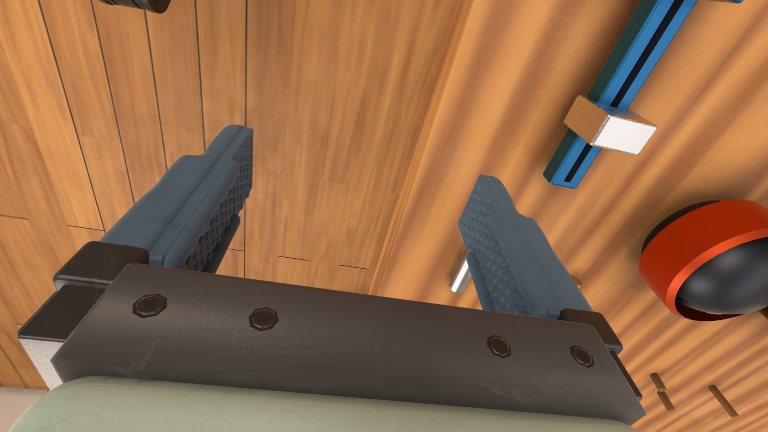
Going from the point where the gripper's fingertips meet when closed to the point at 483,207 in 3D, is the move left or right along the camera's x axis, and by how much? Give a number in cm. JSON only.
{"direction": "right", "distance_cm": 4.8}

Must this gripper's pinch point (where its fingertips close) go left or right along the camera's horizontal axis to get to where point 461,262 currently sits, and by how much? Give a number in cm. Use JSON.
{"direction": "right", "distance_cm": 7.7}

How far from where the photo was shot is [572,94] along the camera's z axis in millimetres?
238

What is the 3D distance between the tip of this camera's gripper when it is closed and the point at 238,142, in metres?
0.05

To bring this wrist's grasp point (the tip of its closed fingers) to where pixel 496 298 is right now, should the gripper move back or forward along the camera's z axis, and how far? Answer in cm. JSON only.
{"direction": "back", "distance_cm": 3.2}

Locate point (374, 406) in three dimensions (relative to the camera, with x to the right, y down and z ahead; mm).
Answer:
(-1, 28, 52)

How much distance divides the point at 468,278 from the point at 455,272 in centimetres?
1.3

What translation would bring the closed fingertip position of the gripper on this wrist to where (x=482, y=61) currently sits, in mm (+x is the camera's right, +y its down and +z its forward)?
(71, -83, 71)

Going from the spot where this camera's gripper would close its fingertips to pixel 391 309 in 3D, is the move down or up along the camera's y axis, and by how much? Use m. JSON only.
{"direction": "down", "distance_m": 0.034}

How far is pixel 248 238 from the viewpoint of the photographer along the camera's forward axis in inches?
50.75

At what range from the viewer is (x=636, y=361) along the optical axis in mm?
437

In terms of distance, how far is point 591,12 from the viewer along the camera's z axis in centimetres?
20.9

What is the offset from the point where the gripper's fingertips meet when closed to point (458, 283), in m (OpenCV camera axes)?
(0.076, 0.078, 0.169)

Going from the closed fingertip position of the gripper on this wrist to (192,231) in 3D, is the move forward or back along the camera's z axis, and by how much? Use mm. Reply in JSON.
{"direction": "back", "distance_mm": 66}

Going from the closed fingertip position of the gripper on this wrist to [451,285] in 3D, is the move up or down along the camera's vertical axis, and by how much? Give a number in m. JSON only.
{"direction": "down", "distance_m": 0.081}

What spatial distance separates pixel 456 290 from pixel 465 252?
0.138ft

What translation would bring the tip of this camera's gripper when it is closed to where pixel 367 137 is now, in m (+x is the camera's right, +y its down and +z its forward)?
(-0.043, -0.226, 0.920)

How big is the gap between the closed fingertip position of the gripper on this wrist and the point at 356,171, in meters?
1.00

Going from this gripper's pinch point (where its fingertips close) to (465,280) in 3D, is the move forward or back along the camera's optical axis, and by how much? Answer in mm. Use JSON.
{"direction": "forward", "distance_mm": 166}

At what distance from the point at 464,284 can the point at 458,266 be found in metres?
0.02
